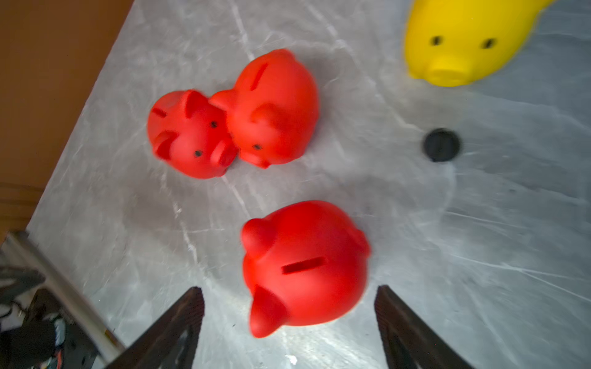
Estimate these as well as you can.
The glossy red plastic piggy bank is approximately 112 mm in width.
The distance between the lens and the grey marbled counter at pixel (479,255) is 201 mm.
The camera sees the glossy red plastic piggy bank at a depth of 157 mm.
